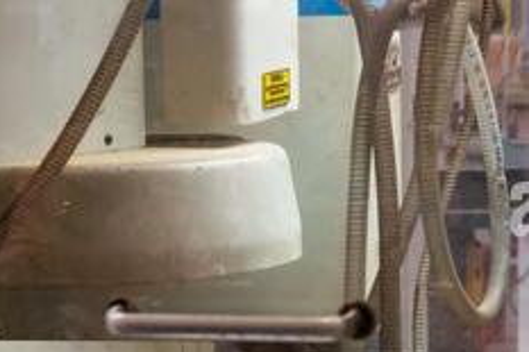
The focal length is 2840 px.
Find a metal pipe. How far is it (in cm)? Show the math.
Pixel: (239, 325)
Edges: (107, 323), (373, 328)
Size in the image = √((373 − 107)² + (328 − 323)²) = 266 px
True size ≈ 29.1 cm
Depth = focal length × true size / size in the image = 2840 × 29.1 / 266 = 310.7 cm
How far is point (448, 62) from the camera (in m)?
3.106
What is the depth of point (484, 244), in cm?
329.1
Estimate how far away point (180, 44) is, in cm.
334.0
